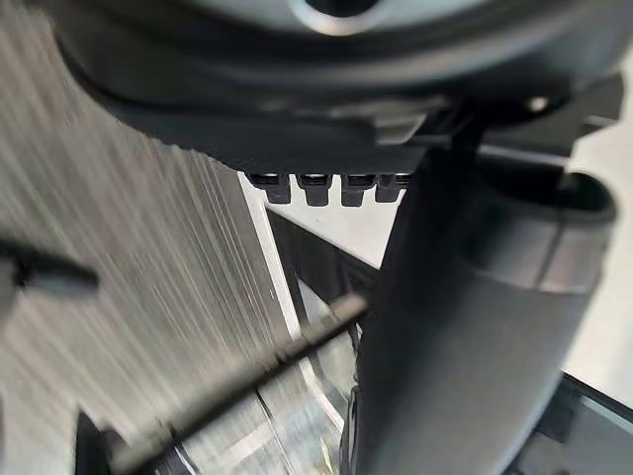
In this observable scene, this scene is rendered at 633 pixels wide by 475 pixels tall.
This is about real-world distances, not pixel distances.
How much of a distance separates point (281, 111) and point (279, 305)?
0.856m

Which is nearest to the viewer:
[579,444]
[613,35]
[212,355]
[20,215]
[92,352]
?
[613,35]

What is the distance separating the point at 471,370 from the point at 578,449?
9.69 inches

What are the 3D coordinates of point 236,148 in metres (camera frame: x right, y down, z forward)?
(-0.021, -0.024, 0.067)

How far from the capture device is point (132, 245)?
0.602m

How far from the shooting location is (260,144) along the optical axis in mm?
64

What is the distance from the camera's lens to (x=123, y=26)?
0.041 meters

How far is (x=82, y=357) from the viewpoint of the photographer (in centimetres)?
61.6

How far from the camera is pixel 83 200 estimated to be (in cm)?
53.2

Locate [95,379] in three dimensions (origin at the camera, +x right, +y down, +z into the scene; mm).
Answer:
(-517, 278, 646)

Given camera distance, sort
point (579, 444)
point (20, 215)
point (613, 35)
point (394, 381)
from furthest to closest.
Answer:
point (20, 215)
point (579, 444)
point (394, 381)
point (613, 35)

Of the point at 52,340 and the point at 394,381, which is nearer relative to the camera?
the point at 394,381

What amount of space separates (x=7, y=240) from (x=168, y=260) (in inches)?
9.95

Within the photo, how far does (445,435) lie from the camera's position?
0.213 feet

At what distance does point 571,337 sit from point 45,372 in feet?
2.757

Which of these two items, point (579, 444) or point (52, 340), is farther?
point (52, 340)

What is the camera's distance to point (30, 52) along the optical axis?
1.415 ft

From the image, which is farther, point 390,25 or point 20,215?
point 20,215

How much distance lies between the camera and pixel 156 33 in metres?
0.041

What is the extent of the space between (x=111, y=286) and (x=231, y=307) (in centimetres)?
27.5

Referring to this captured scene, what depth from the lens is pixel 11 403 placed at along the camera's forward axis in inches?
22.03

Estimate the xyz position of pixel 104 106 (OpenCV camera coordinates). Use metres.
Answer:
(-0.042, -0.028, 0.055)

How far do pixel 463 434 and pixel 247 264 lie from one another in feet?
2.472
